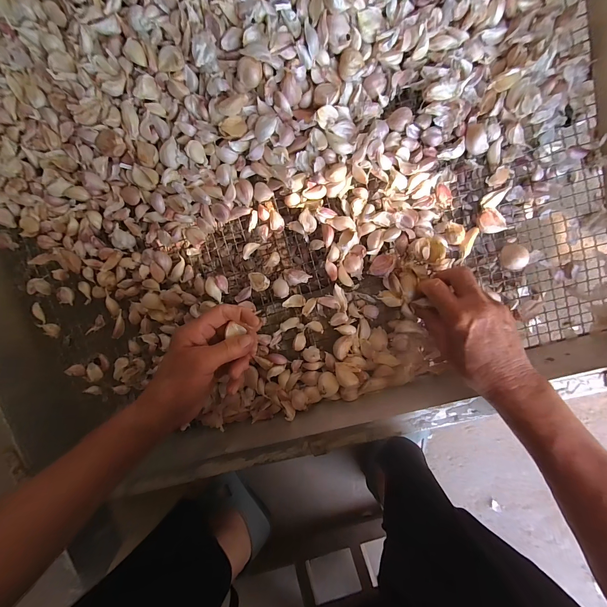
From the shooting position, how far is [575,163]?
33.0 centimetres

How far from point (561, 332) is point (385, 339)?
224 millimetres

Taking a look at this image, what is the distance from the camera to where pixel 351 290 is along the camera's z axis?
0.380 m

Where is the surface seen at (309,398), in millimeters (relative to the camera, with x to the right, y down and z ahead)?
(8, 124, 375)

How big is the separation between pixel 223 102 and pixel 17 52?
0.254m

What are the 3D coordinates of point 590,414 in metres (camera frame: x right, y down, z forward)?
(0.447, 0.173, 0.446)

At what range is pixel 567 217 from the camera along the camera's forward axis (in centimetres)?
34.6

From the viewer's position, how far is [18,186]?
1.208 ft

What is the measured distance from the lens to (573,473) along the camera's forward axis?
233mm

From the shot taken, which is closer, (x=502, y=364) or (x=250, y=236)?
(x=502, y=364)

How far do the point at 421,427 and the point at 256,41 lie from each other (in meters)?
0.462

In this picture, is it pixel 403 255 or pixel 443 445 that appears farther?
pixel 443 445

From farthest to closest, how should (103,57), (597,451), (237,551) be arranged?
(237,551), (103,57), (597,451)

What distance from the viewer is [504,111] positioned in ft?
1.105

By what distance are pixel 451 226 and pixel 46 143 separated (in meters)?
0.510

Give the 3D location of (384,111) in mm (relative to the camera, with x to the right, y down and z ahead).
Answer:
(103, -244, 365)

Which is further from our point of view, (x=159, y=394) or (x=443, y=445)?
(x=443, y=445)

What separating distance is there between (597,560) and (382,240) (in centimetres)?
34.4

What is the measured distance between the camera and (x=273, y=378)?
0.384m

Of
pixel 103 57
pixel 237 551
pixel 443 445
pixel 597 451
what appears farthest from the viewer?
pixel 443 445

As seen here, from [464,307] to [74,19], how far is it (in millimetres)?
535

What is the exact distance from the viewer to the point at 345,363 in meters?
0.364

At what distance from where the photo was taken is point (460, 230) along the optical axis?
1.131ft
